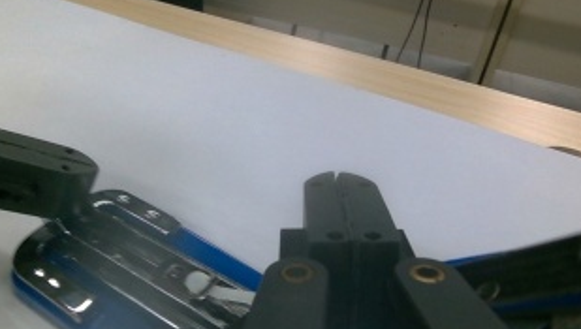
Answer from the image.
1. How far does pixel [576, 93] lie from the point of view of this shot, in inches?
Approximately 47.8 inches.
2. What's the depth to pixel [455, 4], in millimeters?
1229 millimeters, roughly.
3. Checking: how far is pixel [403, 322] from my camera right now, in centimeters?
6.4 centimeters, roughly.
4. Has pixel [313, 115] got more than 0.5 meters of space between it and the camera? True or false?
false
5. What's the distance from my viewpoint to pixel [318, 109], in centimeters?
Pixel [318, 109] sits about 27.2 centimeters away.
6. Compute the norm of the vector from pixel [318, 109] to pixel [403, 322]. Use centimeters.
Somewhere around 21.7 centimeters.
